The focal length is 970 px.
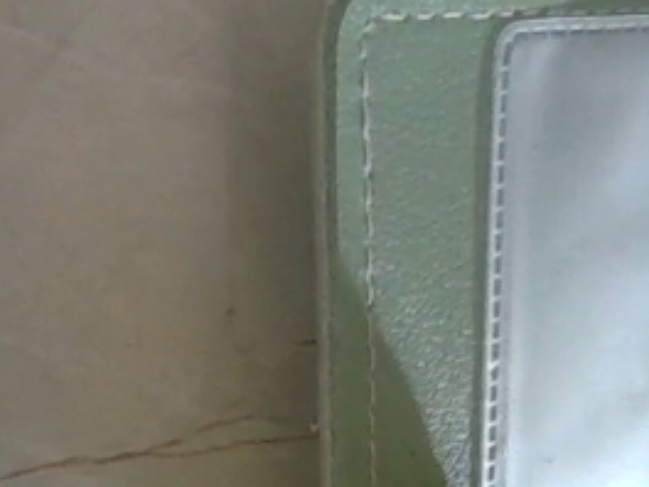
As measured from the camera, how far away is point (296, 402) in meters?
0.09

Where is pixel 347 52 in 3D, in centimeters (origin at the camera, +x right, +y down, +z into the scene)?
(0.2, -1.7, 8.5)

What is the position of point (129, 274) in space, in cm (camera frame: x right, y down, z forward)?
(-1.6, 0.3, 8.5)

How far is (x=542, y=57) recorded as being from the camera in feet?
0.29

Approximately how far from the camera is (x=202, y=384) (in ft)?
0.30

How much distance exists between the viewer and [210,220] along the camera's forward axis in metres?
0.09

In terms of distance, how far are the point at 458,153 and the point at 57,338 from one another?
0.04 metres

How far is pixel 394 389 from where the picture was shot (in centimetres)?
9.2

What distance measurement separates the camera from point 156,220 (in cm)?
8.5

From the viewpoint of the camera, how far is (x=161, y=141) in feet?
0.28

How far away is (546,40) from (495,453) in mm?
42

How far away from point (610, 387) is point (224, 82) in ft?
0.17

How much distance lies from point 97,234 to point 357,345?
0.082 ft

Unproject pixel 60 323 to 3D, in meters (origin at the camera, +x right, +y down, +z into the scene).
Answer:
(-0.021, 0.006, 0.084)

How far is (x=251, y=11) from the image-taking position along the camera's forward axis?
0.08 m

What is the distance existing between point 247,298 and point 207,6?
2.6cm

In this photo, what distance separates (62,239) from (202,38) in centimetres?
2.0

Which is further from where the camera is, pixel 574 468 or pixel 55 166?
pixel 574 468

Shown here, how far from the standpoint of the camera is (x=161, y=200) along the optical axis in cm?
8.5
